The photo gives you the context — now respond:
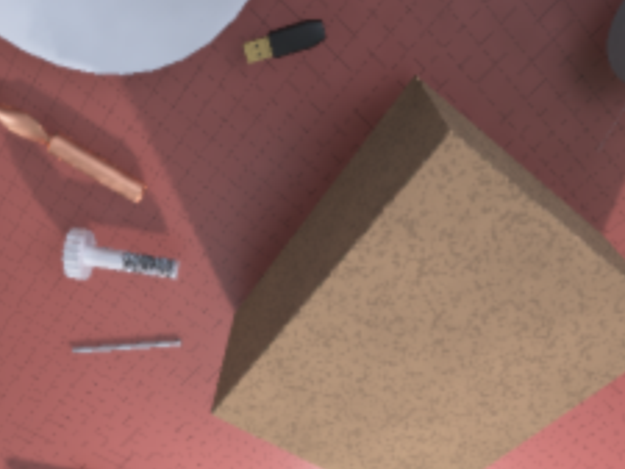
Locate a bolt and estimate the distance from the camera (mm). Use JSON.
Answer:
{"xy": [87, 256], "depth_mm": 306}

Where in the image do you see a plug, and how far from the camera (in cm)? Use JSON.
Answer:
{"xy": [287, 40], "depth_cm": 26.7}

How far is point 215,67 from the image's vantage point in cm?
28.4

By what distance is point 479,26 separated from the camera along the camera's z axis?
0.903 ft

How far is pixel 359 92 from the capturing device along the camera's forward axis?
0.944ft

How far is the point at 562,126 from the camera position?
29.3 centimetres

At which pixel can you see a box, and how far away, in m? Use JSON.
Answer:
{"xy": [431, 314], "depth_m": 0.232}

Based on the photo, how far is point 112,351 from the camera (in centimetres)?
36.0

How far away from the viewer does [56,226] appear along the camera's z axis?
0.320 metres
